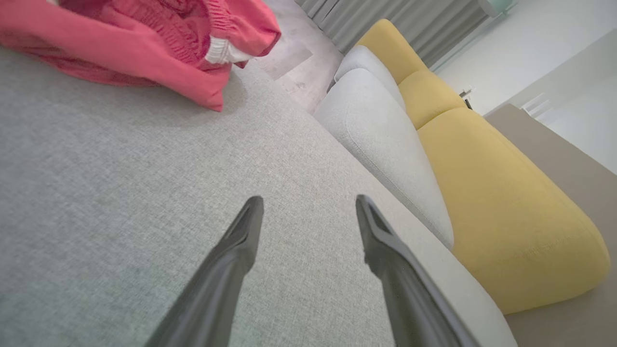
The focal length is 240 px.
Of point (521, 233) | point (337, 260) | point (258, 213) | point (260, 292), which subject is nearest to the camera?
point (258, 213)

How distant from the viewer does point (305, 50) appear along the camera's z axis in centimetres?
201.5

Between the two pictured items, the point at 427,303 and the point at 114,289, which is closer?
the point at 427,303

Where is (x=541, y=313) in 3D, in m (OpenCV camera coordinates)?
(0.789, 0.439, 0.753)

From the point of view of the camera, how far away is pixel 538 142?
1.201 meters

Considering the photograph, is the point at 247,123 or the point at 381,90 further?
the point at 381,90

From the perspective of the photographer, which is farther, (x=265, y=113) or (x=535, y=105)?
(x=535, y=105)

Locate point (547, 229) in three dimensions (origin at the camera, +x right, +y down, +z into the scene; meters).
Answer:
(0.686, 0.129, 0.645)

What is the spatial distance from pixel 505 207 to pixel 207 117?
94.5 cm

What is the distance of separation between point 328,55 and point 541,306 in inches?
101.79

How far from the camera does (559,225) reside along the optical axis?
63.2 centimetres

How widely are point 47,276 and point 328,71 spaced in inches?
91.92

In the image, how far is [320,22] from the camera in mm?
3074

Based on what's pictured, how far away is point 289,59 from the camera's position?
1.619 m

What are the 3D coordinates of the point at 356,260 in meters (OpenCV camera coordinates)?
(0.050, 0.078, 0.242)

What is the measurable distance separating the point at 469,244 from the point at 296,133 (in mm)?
775

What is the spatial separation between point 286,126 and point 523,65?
226.9cm

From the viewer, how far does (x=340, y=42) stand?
318.2cm

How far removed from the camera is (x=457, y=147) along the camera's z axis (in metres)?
1.167

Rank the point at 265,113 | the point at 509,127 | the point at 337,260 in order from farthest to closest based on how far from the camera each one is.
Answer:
the point at 509,127 → the point at 265,113 → the point at 337,260

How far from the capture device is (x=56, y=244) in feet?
0.348

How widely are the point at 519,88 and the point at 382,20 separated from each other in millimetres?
1528

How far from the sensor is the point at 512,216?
0.737 m
